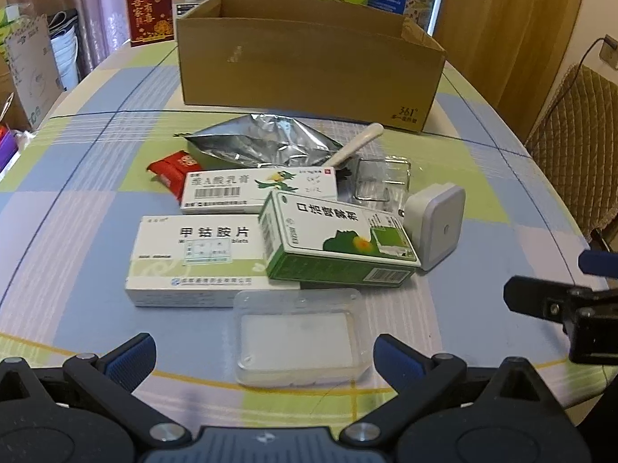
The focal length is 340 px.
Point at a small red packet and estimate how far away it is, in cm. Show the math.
Location: (176, 168)
Opposite edges: (163, 184), (191, 157)
Size in pixels = √((191 − 163)² + (184 − 157)²) = 39 px
True size ≈ 3.8 cm
Depth = focal length × true size / size in pixels = 340 × 3.8 / 39 = 33.1 cm
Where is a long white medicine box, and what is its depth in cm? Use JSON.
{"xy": [201, 258], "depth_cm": 23.9}
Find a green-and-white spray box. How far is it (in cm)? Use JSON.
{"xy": [336, 239], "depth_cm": 22.5}
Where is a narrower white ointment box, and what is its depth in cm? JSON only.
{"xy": [259, 186], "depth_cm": 27.1}
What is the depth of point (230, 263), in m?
0.237
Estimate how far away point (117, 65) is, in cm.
51.7
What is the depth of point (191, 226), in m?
0.255
